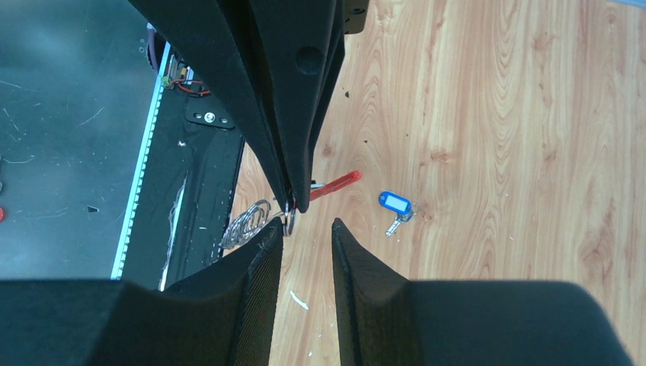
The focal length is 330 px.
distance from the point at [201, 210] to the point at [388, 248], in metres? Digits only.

0.263

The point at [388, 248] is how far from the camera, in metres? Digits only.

0.463

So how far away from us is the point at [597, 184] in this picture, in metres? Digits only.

0.511

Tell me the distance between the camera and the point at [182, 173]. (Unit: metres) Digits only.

0.439

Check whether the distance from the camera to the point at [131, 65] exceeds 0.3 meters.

yep

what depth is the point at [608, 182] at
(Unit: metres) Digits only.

0.514

